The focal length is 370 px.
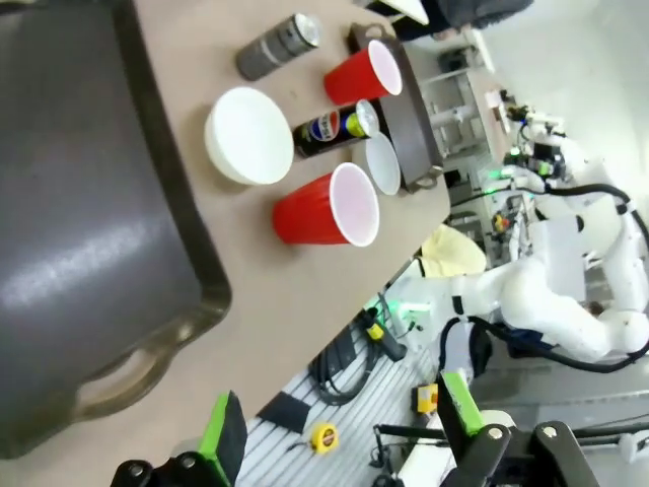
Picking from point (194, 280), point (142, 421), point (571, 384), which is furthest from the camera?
point (571, 384)

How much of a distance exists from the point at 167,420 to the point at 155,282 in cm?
14.2

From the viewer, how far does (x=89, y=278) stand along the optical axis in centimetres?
28.2

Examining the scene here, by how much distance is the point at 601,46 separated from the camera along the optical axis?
2.591 meters

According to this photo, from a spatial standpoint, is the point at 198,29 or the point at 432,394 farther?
the point at 432,394

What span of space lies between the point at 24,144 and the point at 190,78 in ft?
0.687

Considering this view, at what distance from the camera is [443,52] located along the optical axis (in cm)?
364.3

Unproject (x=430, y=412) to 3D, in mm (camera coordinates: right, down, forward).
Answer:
(356, 502, 1037)

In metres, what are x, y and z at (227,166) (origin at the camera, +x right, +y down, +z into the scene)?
(-0.092, -0.088, 0.368)

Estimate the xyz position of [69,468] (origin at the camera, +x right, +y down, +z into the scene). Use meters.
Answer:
(-0.214, 0.188, 0.226)

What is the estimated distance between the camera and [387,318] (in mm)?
929

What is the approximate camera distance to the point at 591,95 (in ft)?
9.511

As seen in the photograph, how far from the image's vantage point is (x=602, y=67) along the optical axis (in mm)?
2682

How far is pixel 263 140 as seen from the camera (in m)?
0.409

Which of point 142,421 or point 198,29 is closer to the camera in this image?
point 142,421

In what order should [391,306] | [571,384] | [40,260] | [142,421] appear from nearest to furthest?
[40,260], [142,421], [391,306], [571,384]

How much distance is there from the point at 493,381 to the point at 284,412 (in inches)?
135.78

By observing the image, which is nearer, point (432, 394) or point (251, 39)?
point (251, 39)

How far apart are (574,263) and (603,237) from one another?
4.965 feet

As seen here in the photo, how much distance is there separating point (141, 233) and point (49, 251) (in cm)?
9.6

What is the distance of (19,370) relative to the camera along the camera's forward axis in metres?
0.214

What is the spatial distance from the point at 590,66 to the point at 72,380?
14.813ft

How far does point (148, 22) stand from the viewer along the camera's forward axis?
0.332m
